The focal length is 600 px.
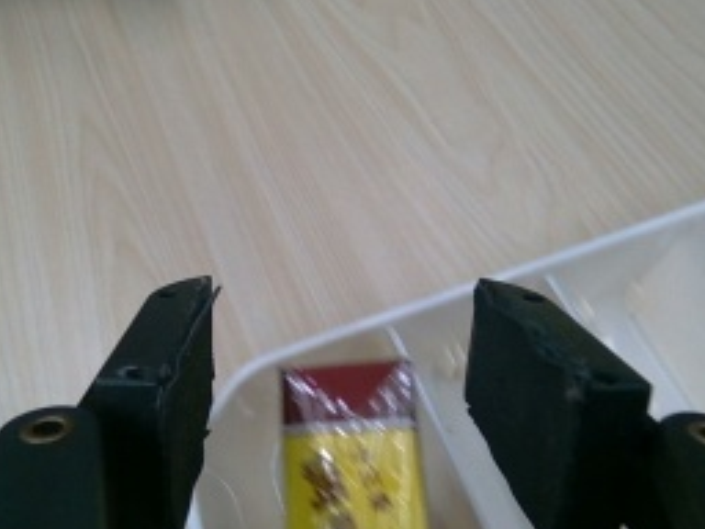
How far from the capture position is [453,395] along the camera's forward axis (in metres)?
0.230

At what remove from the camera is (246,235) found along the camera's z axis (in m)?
0.268

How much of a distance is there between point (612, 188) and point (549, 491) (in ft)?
0.748

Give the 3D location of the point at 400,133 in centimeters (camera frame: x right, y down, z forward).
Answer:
(2.2, -6.3, 29.6)

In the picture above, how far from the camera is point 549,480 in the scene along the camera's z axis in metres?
0.078

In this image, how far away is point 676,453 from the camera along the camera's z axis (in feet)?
0.218

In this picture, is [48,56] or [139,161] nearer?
[139,161]

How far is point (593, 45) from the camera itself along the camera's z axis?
32.3 centimetres

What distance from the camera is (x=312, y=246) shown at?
26.4 cm

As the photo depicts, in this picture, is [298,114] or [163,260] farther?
[298,114]

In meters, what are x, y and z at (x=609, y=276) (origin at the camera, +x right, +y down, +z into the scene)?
(0.091, 0.005, 0.225)

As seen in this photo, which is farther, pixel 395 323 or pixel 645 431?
pixel 395 323

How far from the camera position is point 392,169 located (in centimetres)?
28.5

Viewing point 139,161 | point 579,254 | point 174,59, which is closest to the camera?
point 579,254

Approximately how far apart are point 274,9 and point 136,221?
156 millimetres

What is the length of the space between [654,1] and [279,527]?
324 millimetres

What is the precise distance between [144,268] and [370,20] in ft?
0.616

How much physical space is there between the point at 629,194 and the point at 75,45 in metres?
0.302

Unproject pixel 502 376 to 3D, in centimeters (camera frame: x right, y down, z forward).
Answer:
(2.2, 1.6, 9.0)

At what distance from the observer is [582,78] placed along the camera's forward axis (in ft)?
1.023

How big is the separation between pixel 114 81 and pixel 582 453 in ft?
1.038

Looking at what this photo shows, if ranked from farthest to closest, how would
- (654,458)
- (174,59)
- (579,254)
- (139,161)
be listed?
(174,59) → (139,161) → (579,254) → (654,458)

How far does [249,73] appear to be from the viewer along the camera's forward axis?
31.9 cm
